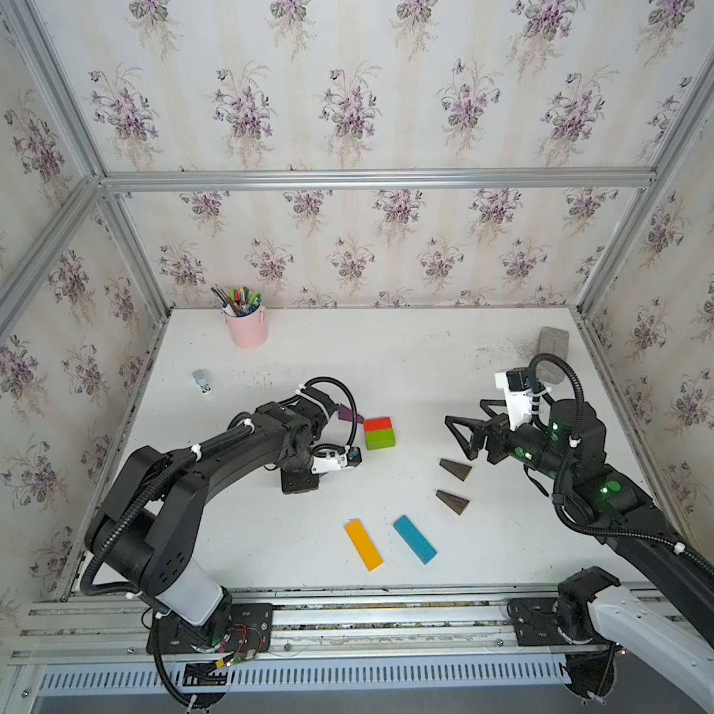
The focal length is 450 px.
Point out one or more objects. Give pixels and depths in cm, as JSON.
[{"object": "blue rectangular block", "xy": [419, 547], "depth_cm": 82.7}, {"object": "green cube block", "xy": [376, 440], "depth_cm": 95.4}, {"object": "red cube block", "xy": [373, 425], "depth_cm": 97.1}, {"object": "yellow rectangular block", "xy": [361, 540], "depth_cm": 83.7}, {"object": "aluminium base rail", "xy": [315, 620], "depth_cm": 75.4}, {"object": "pink pen holder cup", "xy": [248, 331], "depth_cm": 109.9}]
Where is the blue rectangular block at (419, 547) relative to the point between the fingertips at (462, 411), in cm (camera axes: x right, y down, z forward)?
-6.6, 26.1, 6.3
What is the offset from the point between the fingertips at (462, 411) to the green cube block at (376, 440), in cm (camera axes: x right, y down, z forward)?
-14.2, 8.8, 19.1
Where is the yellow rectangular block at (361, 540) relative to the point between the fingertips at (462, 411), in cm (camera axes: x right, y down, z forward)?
-17.4, 25.4, 7.3
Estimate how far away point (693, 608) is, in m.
0.471
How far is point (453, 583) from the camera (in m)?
0.796
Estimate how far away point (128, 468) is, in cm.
46.7
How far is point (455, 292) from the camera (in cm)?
123.9
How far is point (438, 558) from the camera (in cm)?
82.1
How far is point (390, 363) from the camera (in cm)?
111.1
